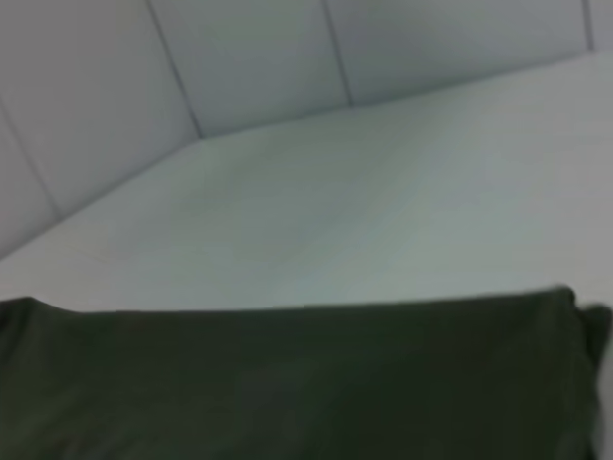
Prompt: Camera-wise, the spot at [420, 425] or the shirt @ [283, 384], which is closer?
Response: The spot at [420, 425].

